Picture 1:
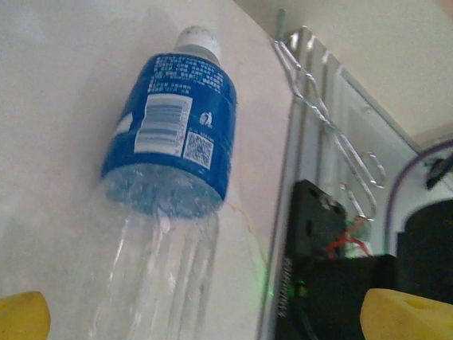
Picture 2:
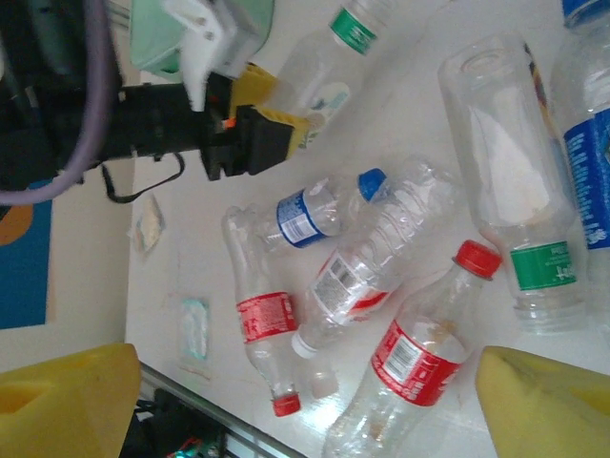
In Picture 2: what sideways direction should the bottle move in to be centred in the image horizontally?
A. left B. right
A.
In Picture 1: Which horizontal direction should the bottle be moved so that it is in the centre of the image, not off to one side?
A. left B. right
B.
